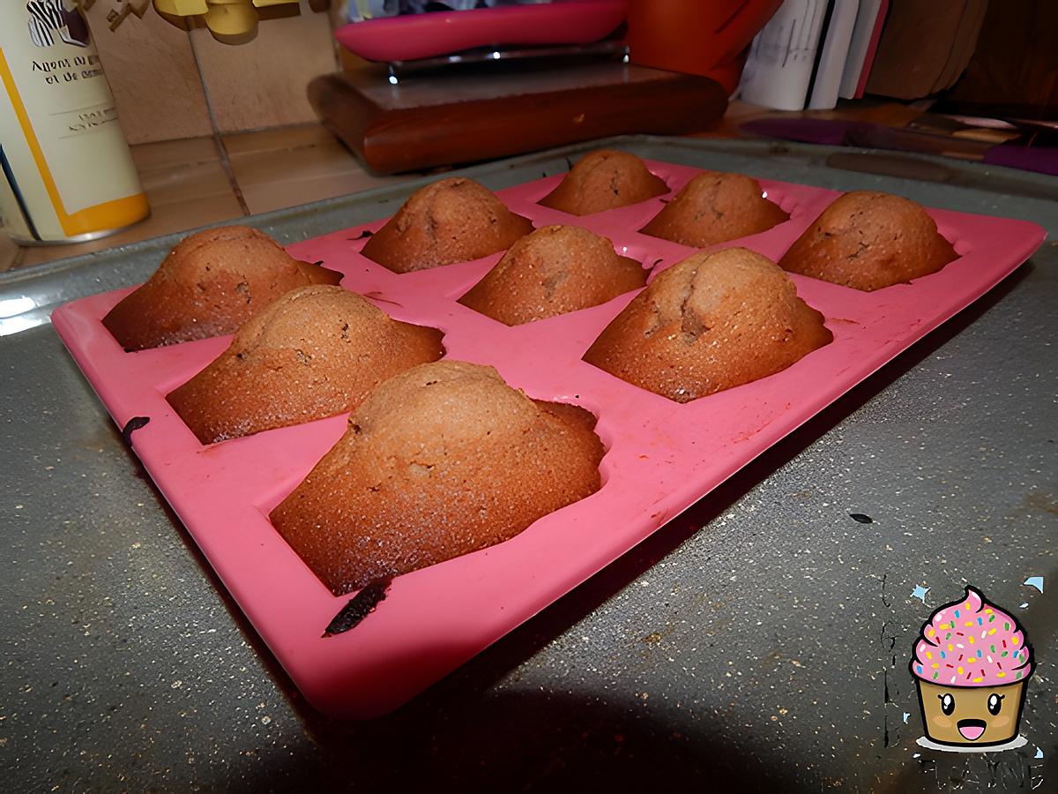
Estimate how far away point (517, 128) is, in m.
0.409
